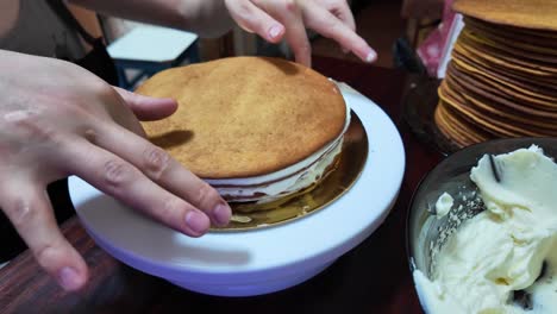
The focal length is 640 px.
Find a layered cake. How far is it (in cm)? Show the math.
Location: (251, 124)
Edge pixels: (137, 90), (342, 140)
Apparent size = √((342 − 137)² + (140 − 90)²) = 211 px
Real size ≈ 17.0 cm
Distance = focal length × real size ÷ apparent size = 640 × 17.0 ÷ 211 = 51.6 cm
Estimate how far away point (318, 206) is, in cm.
48.3
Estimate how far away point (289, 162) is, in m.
0.476
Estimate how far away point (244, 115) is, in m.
0.521
